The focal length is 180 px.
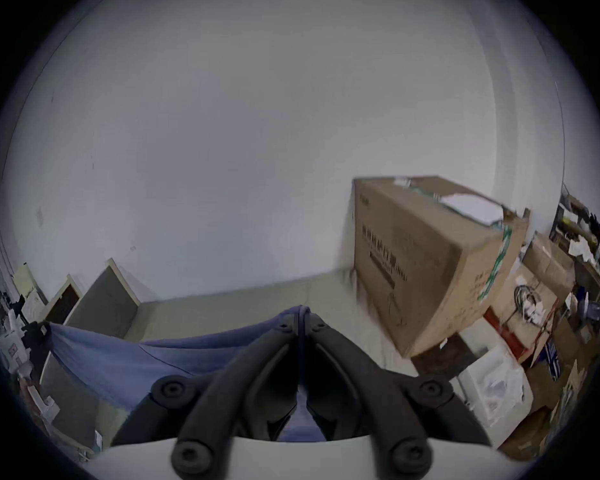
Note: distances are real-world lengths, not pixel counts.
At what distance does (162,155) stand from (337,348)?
0.895m

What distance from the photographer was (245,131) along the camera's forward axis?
615mm

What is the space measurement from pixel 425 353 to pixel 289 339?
0.746 meters

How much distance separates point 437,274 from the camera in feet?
1.120

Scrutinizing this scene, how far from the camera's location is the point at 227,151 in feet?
2.102

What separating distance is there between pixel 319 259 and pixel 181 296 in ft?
2.876

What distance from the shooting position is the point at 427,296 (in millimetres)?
385

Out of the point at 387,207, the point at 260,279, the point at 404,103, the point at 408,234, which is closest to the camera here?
the point at 408,234

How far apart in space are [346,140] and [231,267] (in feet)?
2.692

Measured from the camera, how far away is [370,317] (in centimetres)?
70.5

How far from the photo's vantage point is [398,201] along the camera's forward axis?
0.491 metres

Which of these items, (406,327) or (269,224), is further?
(269,224)

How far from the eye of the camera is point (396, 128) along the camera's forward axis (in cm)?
66.8

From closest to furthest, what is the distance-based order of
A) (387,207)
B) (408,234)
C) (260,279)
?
(408,234) < (387,207) < (260,279)

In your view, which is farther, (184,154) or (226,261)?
(226,261)

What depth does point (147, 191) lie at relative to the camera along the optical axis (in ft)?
2.092

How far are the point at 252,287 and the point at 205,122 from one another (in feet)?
2.760

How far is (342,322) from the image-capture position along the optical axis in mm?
707

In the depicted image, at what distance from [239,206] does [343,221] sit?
1.615 feet

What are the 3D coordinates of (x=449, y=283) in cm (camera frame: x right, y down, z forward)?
(32.6, 9.5, 30.3)

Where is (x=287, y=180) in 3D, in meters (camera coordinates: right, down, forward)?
(-0.054, -0.249, 0.743)

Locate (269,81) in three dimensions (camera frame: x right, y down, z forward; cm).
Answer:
(-11.7, -61.2, 52.2)

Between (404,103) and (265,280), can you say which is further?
(265,280)
